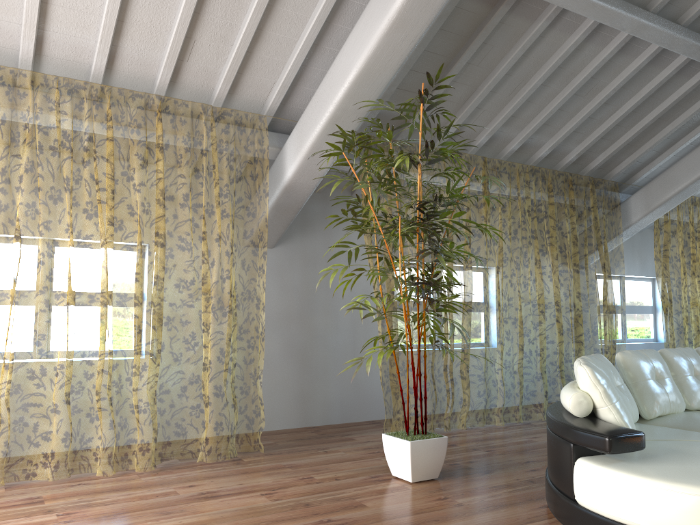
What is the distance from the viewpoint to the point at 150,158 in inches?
432

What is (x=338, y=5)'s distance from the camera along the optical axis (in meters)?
4.14

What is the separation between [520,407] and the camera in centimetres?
1226

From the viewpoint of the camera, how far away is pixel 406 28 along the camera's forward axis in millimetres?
3704

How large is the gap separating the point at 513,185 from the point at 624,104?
4.45m

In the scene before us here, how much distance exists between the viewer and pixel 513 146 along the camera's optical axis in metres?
5.98

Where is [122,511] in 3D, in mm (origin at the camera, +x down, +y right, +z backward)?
(1292, -1179, -3144)

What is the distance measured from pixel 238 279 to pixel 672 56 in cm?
691

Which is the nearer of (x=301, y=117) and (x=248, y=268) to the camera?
(x=301, y=117)

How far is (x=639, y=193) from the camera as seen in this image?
6.91 meters

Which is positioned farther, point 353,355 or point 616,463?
point 353,355

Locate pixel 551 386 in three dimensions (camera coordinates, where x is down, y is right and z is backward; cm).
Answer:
(210, 340, -1025)

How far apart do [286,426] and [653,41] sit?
176 inches

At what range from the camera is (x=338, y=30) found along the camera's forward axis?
4.32 meters

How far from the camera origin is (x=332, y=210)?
5959mm

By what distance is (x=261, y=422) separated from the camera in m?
7.94

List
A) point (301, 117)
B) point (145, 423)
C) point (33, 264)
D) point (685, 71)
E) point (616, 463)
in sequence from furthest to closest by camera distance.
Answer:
point (33, 264), point (145, 423), point (685, 71), point (301, 117), point (616, 463)

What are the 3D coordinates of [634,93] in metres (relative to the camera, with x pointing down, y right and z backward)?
(-1.61, 2.71, -5.79)

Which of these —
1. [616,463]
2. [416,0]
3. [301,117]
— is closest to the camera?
[616,463]

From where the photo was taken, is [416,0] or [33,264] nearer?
[416,0]

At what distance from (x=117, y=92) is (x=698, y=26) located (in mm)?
9212

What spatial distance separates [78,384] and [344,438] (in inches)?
276

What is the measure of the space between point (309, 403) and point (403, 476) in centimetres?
205
